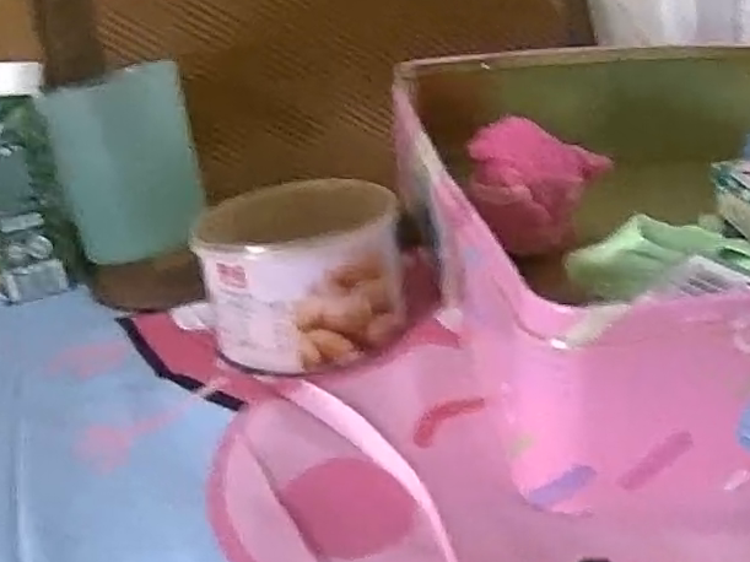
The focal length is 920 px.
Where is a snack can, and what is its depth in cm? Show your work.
Location: (301, 263)
Edges: (208, 296), (398, 258)
Span in the image = sqrt((398 - 208)^2 + (296 - 258)^2) = 194 px
Actual span ≈ 7.5 cm
Depth = focal length * actual span / span in the image = 920 * 7.5 / 194 = 35.6 cm
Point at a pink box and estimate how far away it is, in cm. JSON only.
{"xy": [724, 390], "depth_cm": 23.7}
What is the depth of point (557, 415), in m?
0.245
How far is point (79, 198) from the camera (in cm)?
48.0
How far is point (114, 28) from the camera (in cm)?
50.2
